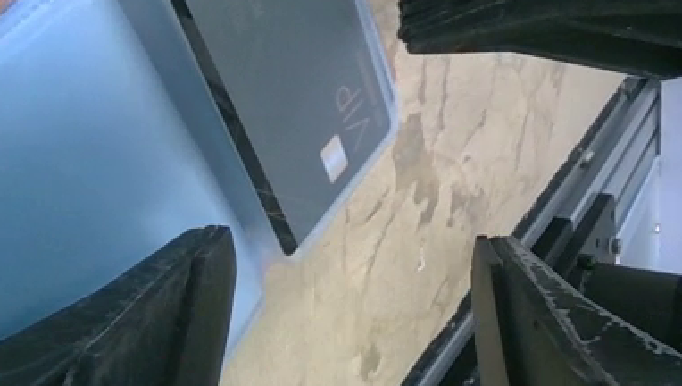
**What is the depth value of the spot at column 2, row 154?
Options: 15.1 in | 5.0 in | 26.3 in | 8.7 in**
5.0 in

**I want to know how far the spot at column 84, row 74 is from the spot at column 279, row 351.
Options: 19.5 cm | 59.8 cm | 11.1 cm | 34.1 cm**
11.1 cm

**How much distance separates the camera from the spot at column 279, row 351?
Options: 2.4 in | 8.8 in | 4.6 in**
8.8 in

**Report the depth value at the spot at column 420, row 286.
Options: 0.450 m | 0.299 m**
0.299 m

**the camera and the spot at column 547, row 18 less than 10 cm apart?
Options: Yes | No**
No

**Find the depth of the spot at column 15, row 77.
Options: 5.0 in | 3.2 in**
5.0 in

